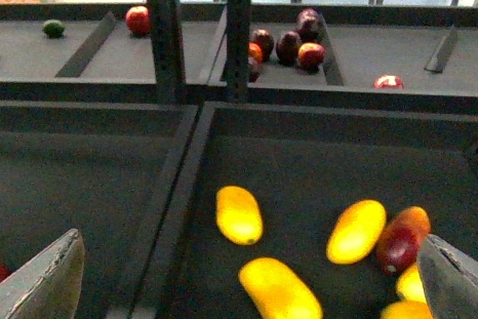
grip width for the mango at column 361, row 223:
2 inches
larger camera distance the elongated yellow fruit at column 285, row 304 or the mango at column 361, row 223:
the mango
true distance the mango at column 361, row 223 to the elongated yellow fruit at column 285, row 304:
7 inches
